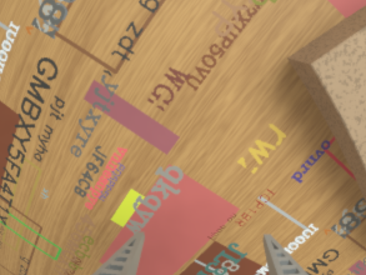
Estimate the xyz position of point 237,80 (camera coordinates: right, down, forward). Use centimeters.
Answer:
(3.6, -3.9, 17.8)

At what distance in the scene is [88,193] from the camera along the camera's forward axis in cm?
22.1

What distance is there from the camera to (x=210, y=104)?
0.18 m

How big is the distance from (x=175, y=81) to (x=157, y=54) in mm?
22

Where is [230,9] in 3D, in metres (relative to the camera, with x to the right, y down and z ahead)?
(0.029, -0.084, 0.162)

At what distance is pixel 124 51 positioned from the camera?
178 mm

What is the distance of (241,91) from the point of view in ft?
0.59

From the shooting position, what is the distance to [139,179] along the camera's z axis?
211mm

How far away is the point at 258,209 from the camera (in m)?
0.21

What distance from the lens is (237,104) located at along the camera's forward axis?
183mm

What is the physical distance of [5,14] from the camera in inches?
6.79

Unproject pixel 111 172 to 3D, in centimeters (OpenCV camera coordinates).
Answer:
(-5.7, 2.8, 21.2)

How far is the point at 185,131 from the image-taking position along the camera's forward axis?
194 millimetres
